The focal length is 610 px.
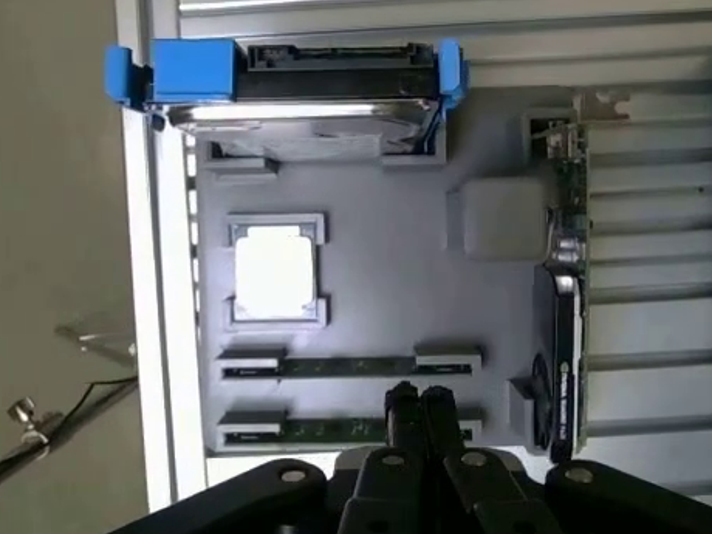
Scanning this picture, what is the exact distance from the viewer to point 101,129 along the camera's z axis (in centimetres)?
123.3

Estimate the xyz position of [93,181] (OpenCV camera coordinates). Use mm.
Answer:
(-531, -173, 1238)

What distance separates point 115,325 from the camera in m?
1.247

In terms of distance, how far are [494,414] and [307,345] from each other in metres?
0.114

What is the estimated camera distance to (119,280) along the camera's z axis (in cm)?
124.2

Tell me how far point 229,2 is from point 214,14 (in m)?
0.012

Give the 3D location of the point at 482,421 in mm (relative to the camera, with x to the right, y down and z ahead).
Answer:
(69, 84, 333)

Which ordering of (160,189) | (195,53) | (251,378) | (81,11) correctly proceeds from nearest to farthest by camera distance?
(195,53) < (251,378) < (160,189) < (81,11)

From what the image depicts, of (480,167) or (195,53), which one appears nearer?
(195,53)

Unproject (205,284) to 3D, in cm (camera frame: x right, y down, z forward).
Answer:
(-8.7, 1.0, 35.4)

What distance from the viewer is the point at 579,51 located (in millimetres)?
345

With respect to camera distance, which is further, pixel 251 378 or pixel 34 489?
pixel 34 489

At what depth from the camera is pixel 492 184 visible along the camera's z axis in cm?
20.9

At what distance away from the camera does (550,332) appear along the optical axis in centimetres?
28.2

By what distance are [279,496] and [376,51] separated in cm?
14.6

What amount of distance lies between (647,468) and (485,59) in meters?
0.260

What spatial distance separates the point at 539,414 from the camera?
1.003ft

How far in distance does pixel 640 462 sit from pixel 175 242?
0.998 ft

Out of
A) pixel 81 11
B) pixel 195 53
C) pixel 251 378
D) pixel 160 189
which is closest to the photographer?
pixel 195 53

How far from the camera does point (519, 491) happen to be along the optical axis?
0.334ft

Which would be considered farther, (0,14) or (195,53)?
(0,14)

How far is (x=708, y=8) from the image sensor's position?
1.110 ft

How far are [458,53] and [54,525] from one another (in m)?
1.397
